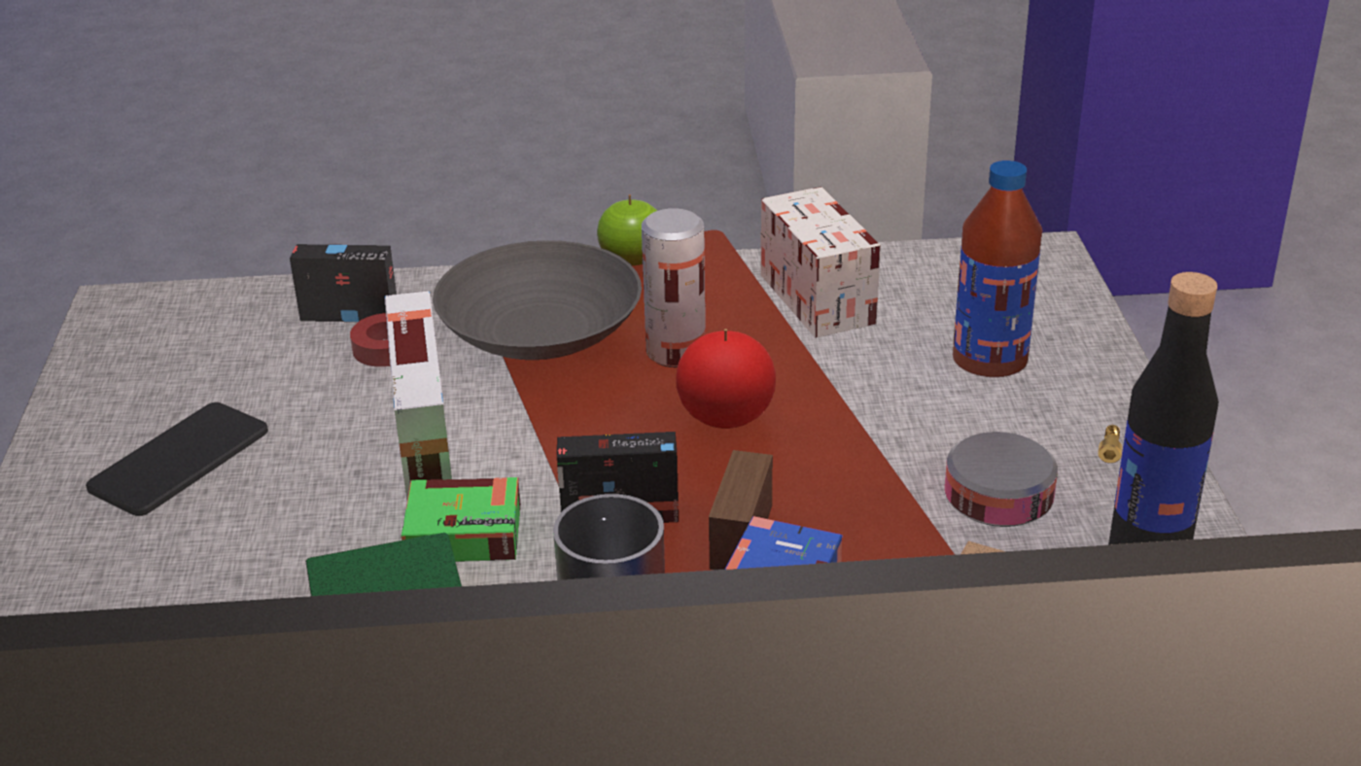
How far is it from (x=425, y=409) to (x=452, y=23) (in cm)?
333.6

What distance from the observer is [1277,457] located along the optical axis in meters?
2.80

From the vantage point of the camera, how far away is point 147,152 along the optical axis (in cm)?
385.5

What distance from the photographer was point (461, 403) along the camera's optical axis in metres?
1.46

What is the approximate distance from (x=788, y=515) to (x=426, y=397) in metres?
0.29

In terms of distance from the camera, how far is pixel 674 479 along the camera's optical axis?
4.224 feet

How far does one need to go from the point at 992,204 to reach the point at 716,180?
230.0cm

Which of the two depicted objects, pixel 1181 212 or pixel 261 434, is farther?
pixel 1181 212

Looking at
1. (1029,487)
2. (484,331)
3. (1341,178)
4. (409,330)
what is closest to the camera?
(1029,487)

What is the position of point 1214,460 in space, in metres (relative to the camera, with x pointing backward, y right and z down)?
(-2.795, 0.880, 0.127)

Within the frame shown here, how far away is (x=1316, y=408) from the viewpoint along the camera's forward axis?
9.555ft

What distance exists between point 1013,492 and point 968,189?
241.8cm

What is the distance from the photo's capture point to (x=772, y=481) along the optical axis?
1312 millimetres

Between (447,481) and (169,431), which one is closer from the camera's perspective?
(447,481)

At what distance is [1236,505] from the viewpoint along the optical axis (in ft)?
8.84

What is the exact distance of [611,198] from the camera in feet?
11.87

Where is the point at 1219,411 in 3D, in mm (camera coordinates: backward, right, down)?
(-2911, 925, 49)
